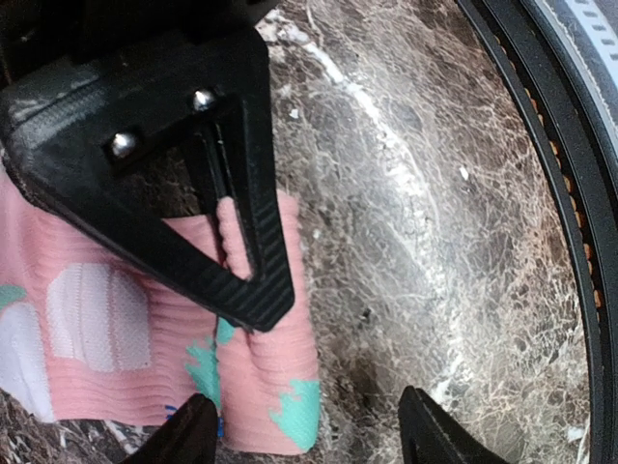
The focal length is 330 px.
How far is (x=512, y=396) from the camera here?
0.359ft

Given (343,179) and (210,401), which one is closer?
(210,401)

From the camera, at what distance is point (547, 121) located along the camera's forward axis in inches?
4.84

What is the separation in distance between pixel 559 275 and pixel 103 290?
18.5 centimetres

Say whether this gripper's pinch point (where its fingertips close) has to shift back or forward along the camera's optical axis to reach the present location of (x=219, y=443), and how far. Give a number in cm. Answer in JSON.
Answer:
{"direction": "back", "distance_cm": 1.8}

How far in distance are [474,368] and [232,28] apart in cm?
14.0

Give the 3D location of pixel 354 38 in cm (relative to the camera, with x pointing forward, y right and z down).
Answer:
(12.6, 2.3, -8.5)

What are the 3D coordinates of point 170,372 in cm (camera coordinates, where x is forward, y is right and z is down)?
(10.8, -4.8, 5.1)

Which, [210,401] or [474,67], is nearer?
[210,401]

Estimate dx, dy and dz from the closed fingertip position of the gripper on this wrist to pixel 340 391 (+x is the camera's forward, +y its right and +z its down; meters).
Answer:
(0.021, 0.012, 0.005)

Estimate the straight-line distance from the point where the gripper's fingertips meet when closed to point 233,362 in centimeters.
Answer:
2.8

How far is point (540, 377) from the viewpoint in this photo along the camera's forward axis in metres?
0.110

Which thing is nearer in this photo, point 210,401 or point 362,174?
point 210,401

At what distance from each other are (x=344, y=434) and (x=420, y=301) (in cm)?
6.0

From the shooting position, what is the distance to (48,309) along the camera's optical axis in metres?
0.107

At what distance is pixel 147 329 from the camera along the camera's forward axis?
0.109 m

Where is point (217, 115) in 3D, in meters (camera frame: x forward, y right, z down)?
(0.081, -0.022, -0.031)

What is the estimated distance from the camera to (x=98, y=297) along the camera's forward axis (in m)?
0.105

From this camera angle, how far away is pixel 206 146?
9.7cm

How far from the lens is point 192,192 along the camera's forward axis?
0.400 feet

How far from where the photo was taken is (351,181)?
120 millimetres

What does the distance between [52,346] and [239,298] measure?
94mm

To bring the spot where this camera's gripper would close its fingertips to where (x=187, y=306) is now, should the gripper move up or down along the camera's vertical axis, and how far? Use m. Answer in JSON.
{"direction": "up", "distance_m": 0.028}

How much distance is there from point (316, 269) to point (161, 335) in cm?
6.2

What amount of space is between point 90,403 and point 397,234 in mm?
141
